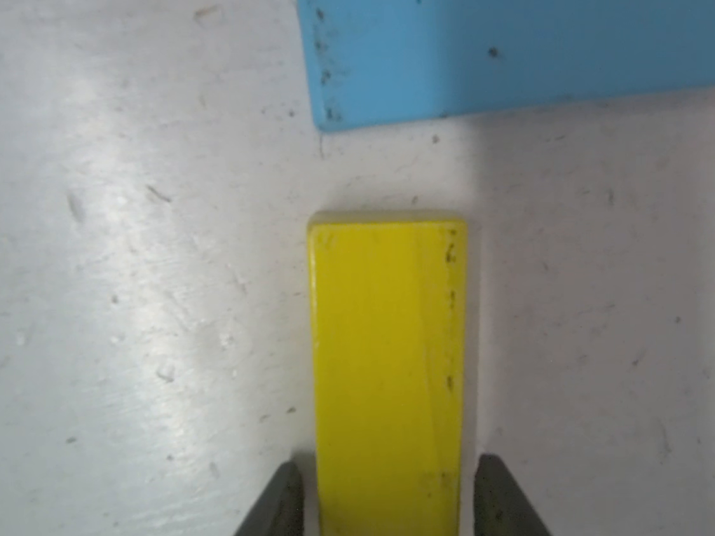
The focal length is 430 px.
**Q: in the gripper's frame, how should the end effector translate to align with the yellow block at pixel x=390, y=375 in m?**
right by 0.002 / up by 0.033

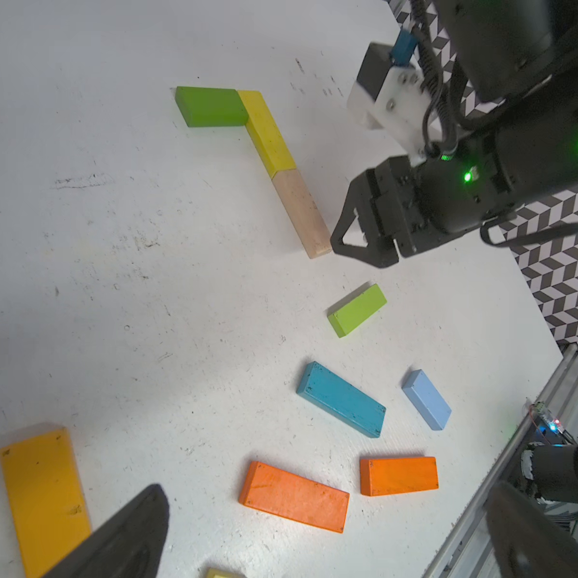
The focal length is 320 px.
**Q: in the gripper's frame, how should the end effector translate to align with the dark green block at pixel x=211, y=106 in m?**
left by 0.096 / up by 0.109

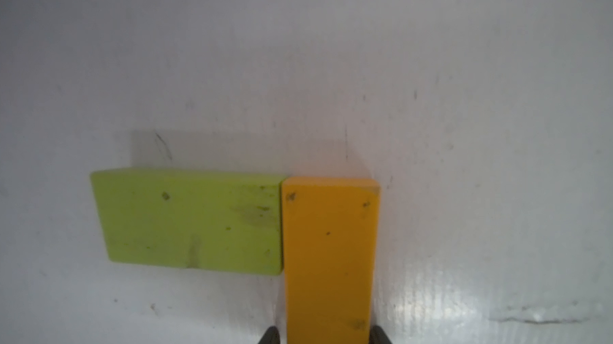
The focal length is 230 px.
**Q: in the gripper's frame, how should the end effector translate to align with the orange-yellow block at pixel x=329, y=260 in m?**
right by 0.005 / up by 0.042

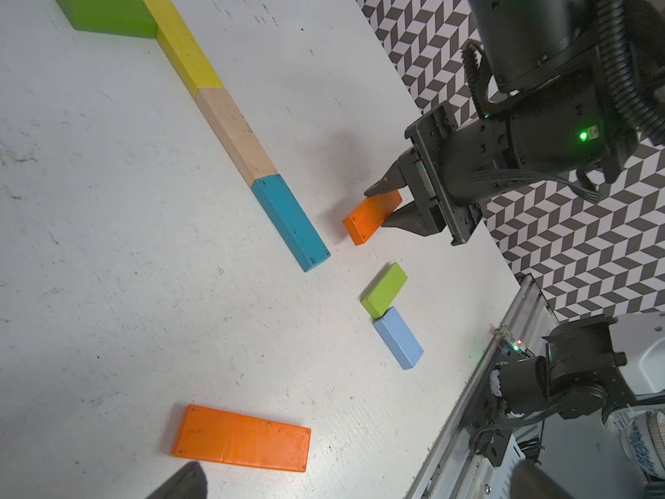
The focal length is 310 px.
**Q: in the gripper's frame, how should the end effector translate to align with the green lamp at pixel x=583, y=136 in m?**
right by 0.146 / up by 0.083

